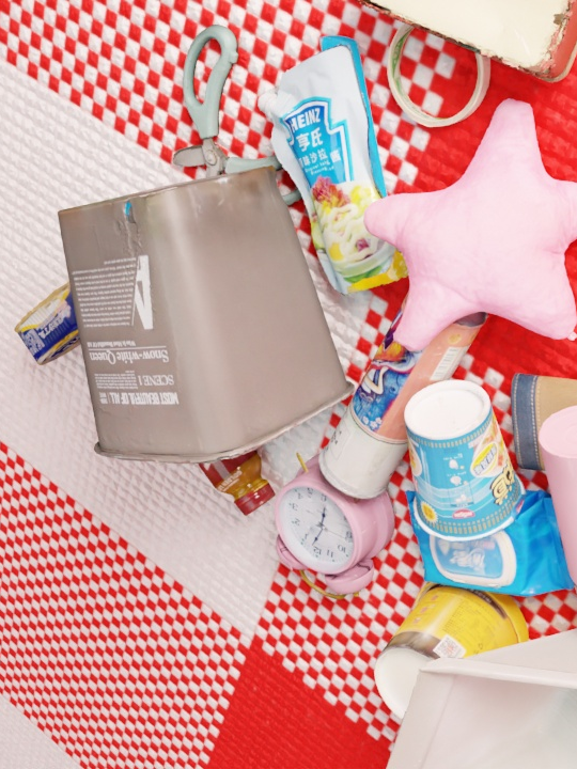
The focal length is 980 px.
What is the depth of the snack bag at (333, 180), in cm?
81.5
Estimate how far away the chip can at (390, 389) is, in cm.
86.0
